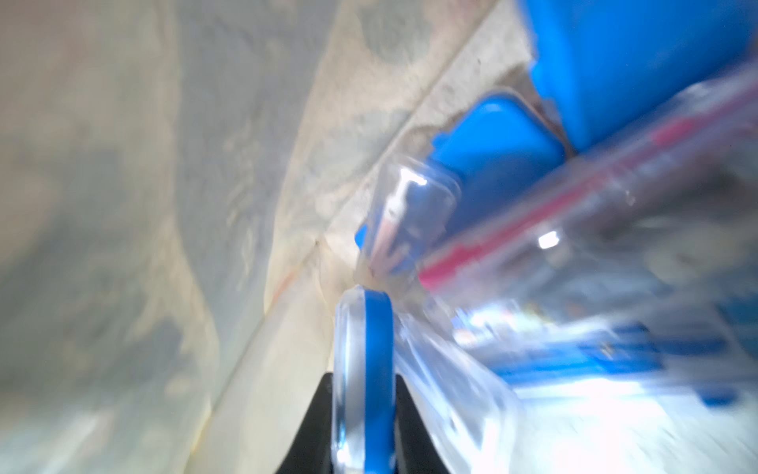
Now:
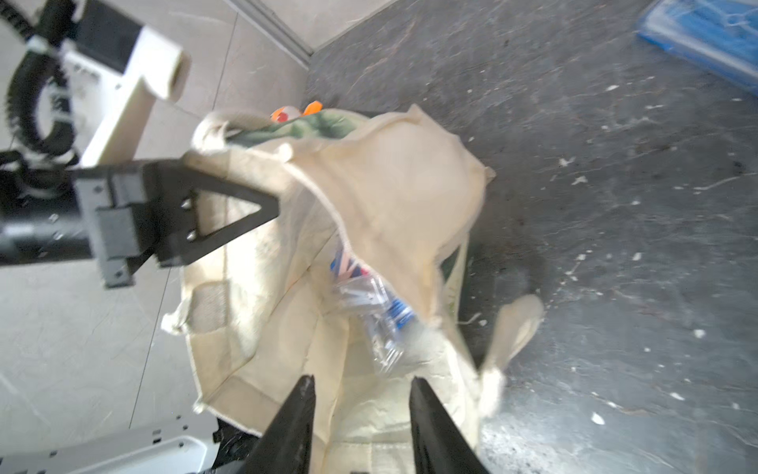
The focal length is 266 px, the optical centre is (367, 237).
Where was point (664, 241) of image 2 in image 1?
out of view
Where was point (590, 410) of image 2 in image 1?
out of view
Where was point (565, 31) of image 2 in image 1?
out of view
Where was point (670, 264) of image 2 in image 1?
out of view
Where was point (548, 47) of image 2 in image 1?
out of view
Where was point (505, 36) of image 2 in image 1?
out of view
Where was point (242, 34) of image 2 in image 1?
out of view
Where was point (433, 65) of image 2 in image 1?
out of view
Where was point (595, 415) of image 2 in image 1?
out of view
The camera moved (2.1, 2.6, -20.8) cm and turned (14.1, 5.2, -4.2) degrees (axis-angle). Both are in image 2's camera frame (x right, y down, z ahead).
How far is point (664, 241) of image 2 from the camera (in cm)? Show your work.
In image 1: out of view, so can't triangulate
Depth ≈ 22.4 cm
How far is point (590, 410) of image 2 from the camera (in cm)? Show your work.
In image 1: out of view, so can't triangulate
Depth ≈ 23.2 cm
